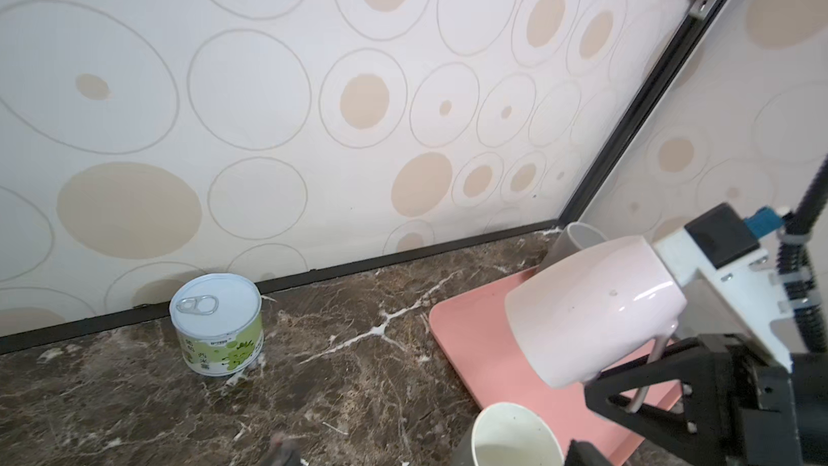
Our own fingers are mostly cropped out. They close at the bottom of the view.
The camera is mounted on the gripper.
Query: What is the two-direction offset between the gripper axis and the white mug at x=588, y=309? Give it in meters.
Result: In the tool frame, pointing the fingers straight at the white mug at x=588, y=309 calls for a shift of 0.102 m right and 0.035 m down.
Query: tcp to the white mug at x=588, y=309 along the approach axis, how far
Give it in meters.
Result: About 0.125 m along the axis.
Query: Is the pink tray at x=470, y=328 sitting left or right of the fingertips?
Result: Pretty sure it's right.
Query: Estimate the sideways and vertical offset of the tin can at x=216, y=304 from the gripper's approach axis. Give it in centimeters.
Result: The in-plane displacement from the gripper axis to the tin can at x=216, y=304 amounts to 20.7 cm left and 8.9 cm down.
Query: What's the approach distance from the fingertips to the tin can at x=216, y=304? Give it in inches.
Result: Looks like 8.6 in.
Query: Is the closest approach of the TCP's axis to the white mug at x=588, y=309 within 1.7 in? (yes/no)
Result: No
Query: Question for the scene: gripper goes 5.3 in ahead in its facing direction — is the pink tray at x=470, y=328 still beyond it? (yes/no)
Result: Yes
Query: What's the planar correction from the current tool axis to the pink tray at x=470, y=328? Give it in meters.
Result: The gripper should go 0.054 m right and 0.196 m down.
